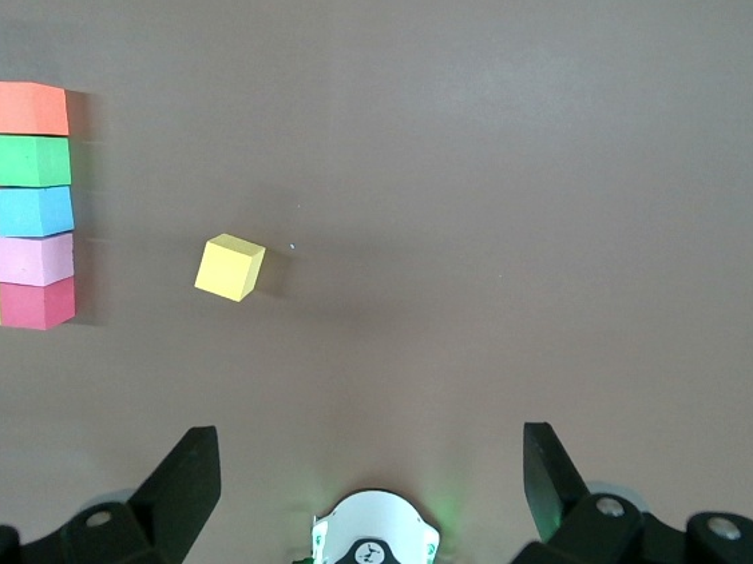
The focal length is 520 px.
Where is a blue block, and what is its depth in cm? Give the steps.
Pixel: (26, 210)
Endpoints: (32, 188), (34, 235)
Apparent size = √((34 − 32)² + (235 − 188)²) = 47 px
Real size ≈ 5.8 cm
Depth = focal length × real size / apparent size = 520 × 5.8 / 47 = 64.2 cm
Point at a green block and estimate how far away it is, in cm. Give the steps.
Pixel: (26, 162)
Endpoints: (29, 136), (29, 186)
Apparent size = 186 − 136 = 50 px
Real size ≈ 6.0 cm
Depth = focal length × real size / apparent size = 520 × 6.0 / 50 = 62.4 cm
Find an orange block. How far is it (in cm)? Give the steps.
Pixel: (18, 106)
Endpoints: (24, 134), (26, 82)
Apparent size = √((26 − 24)² + (134 − 82)²) = 52 px
Real size ≈ 6.2 cm
Depth = focal length × real size / apparent size = 520 × 6.2 / 52 = 62.0 cm
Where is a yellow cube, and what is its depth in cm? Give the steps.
Pixel: (232, 259)
Endpoints: (221, 295), (238, 239)
Apparent size = √((238 − 221)² + (295 − 239)²) = 59 px
Real size ≈ 7.5 cm
Depth = focal length × real size / apparent size = 520 × 7.5 / 59 = 66.1 cm
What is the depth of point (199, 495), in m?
0.14
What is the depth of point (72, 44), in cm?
65.6
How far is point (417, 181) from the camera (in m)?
0.67
